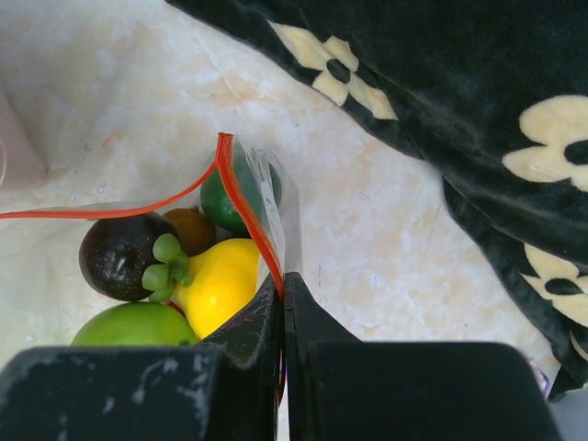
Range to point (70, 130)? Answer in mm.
Approximately 315 mm.
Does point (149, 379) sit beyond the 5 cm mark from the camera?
no
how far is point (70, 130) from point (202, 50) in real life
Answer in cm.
Around 14.1 cm, point to point.
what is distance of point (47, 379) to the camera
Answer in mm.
Looks like 31 mm.
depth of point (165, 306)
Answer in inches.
That's 9.3 in.
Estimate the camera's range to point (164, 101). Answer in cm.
I'd estimate 33.5 cm.
